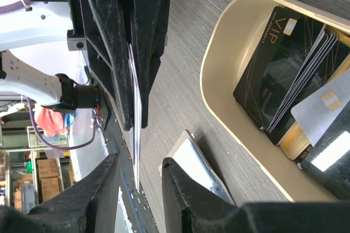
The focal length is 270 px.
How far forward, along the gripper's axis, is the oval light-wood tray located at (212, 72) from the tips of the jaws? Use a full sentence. The axial distance from the jaws to the oval light-wood tray located at (212, 72) is 0.122 meters.
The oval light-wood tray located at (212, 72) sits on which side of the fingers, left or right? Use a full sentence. To center on the oval light-wood tray located at (212, 72), the arm must translate right.
